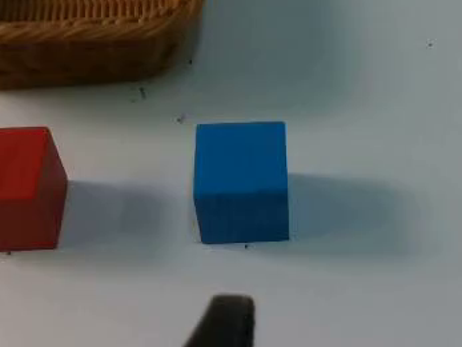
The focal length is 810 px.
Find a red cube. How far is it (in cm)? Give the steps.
Location: (1, 199)
Edge pixels: (3, 128), (3, 250)
Size in pixels = 250 - 128 = 122 px
Actual size ≈ 6.8 cm
Distance from the camera = focal length * actual size / size in pixels = 810 * 6.8 / 122 = 45.1 cm
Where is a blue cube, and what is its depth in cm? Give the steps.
Location: (241, 156)
Edge pixels: (238, 123), (242, 241)
Size in pixels = sqrt((242 - 238)^2 + (241 - 123)^2) = 118 px
Actual size ≈ 6.8 cm
Distance from the camera = focal length * actual size / size in pixels = 810 * 6.8 / 118 = 46.7 cm
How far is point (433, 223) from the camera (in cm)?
47.3
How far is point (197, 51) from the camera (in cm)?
57.0
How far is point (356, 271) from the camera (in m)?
0.453
